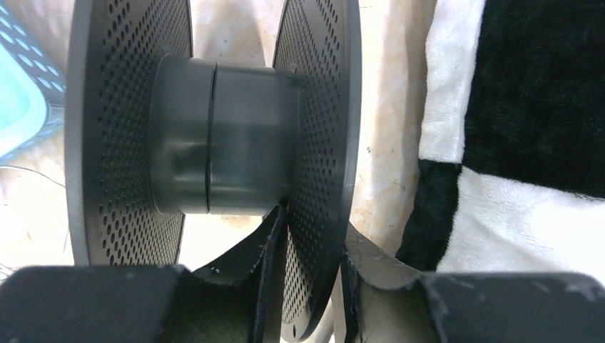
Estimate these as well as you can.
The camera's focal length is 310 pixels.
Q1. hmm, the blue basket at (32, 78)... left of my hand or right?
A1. left

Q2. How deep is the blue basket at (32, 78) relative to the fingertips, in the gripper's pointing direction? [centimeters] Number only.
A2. 6.0

